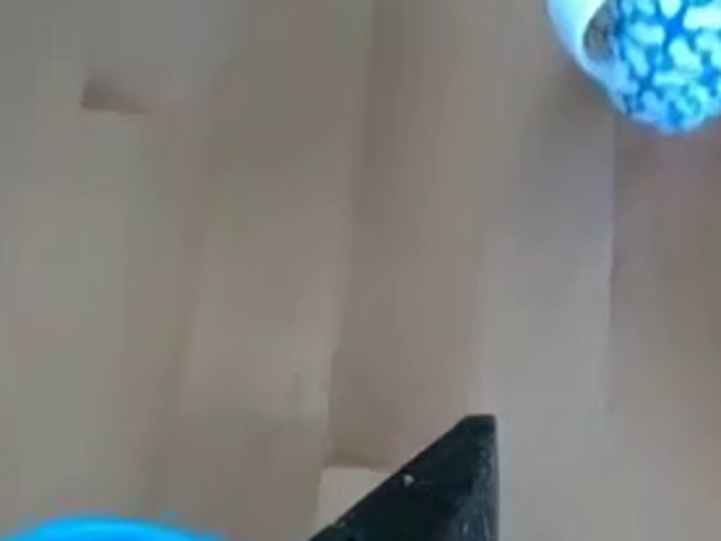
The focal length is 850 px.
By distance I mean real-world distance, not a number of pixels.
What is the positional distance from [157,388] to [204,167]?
0.249ft

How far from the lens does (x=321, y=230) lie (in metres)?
0.297

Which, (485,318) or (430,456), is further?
(485,318)

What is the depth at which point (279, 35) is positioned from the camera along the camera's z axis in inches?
12.64

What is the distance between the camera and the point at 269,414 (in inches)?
10.92

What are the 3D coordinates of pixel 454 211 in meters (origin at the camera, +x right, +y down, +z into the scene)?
(0.033, -0.020, 0.298)

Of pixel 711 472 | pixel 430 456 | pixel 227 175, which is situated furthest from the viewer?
pixel 227 175

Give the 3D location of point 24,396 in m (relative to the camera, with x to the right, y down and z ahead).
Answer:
(-0.100, 0.039, 0.282)

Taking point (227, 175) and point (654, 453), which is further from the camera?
point (227, 175)

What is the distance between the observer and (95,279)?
0.293m

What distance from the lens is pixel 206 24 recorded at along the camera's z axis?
12.70 inches

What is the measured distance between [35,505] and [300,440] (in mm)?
78

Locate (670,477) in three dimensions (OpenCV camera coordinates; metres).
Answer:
(0.102, 0.069, 0.266)

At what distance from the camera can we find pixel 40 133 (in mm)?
310

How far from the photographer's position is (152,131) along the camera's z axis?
0.310 m

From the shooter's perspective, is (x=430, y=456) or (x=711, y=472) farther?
(x=711, y=472)

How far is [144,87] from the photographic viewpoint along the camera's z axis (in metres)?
0.315

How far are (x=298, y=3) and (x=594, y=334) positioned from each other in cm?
16.1

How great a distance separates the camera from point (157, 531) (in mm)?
172

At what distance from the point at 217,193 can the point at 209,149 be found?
0.017 metres

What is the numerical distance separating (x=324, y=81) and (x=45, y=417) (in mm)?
143

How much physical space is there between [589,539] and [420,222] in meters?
0.120

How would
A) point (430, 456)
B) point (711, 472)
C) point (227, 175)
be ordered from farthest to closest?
1. point (227, 175)
2. point (711, 472)
3. point (430, 456)
